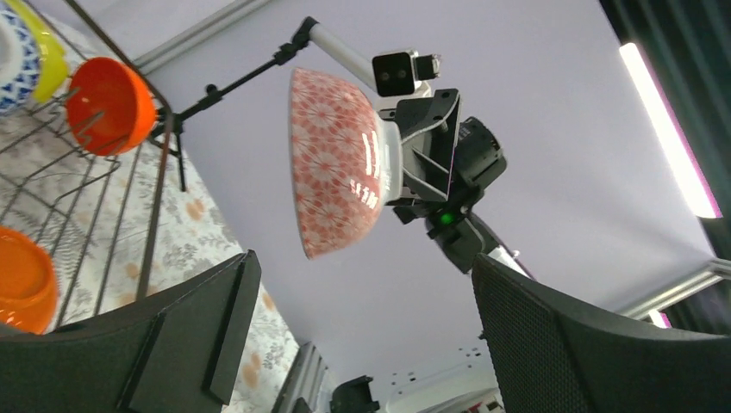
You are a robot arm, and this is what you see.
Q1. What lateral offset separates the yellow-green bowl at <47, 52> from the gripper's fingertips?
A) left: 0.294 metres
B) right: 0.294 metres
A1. A

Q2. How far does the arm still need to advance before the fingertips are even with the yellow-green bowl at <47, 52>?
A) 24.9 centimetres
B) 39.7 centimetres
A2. A

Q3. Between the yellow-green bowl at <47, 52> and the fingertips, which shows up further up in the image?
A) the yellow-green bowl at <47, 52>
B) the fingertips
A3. A

